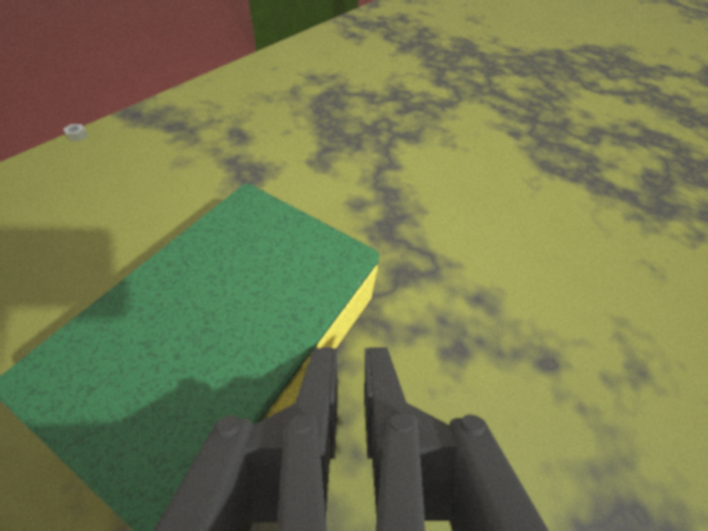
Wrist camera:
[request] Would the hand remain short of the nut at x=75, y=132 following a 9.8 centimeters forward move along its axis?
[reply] yes
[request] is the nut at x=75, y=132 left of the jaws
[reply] yes
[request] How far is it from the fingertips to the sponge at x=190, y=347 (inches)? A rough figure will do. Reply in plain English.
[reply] Straight-line range from the fingertips to the sponge at x=190, y=347: 2 inches.
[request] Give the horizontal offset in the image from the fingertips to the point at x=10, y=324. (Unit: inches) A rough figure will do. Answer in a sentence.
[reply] Measured sideways from the fingers, the position of the point at x=10, y=324 is 5 inches to the left.
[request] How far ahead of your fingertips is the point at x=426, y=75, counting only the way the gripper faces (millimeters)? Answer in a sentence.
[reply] The approach depth from the fingertips to the point at x=426, y=75 is about 221 millimeters.
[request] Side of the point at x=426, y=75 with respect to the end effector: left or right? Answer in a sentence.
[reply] The point at x=426, y=75 lies to the gripper's right.
